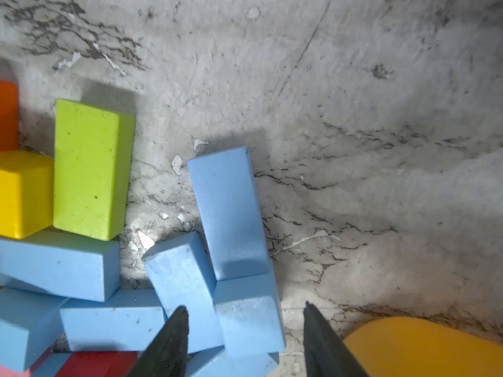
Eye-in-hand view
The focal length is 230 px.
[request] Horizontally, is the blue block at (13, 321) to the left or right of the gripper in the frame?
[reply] left
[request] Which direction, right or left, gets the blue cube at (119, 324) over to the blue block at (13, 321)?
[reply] left
